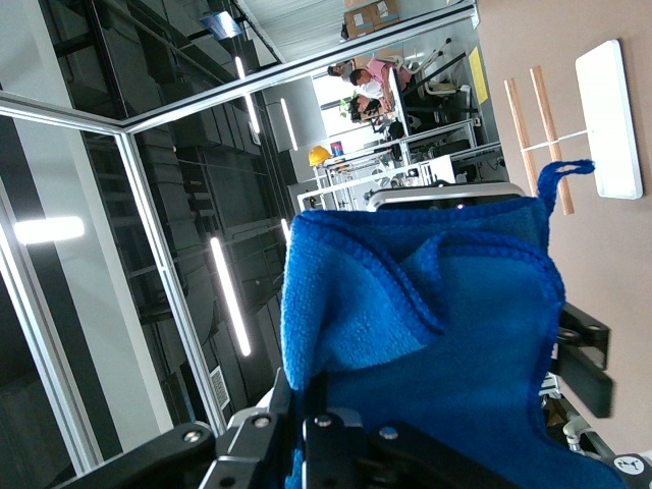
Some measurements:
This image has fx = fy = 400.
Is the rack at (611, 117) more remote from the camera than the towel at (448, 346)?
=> yes
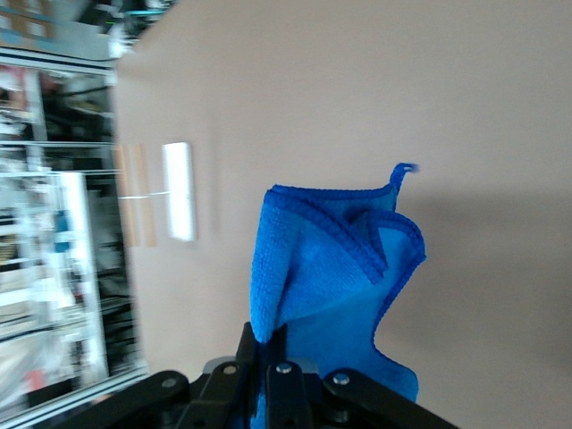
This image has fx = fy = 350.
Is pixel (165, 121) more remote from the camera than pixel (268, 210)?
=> yes
